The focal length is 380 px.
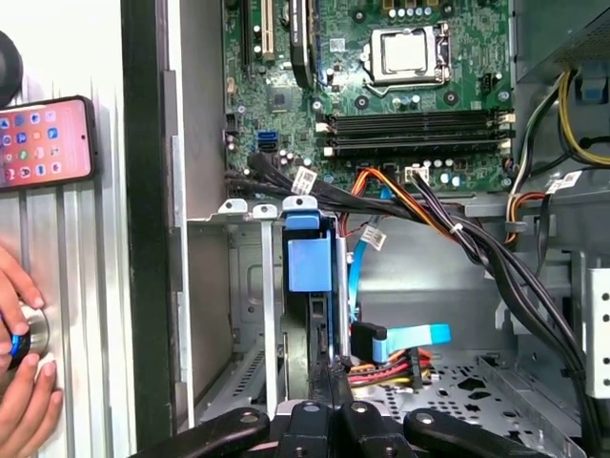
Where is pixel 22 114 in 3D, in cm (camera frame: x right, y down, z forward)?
(-27.0, -11.3, 35.6)

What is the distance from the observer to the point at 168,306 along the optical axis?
0.591ft

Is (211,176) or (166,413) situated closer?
(166,413)

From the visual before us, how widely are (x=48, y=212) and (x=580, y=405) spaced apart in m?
0.451

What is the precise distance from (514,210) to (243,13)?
28.1 centimetres

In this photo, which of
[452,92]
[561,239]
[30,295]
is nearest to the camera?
[561,239]

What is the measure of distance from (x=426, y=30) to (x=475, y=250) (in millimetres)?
192

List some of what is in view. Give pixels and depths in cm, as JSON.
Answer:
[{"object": "disk", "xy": [307, 277], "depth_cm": 18.9}, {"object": "green motherboard", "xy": [381, 86], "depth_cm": 32.3}, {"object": "phone", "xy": [48, 142], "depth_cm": 35.4}]

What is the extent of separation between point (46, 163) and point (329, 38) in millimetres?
288

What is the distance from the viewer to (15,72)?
1.199ft

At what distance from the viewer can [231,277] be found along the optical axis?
0.349 metres

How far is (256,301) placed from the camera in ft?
1.145

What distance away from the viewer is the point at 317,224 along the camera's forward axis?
0.186m

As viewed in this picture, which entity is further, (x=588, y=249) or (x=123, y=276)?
(x=123, y=276)

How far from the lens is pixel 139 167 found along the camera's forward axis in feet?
0.583

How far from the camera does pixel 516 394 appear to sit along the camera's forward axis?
0.832ft

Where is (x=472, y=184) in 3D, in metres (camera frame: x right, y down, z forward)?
(0.142, -0.041, 0.319)

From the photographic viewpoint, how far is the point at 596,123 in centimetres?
31.8
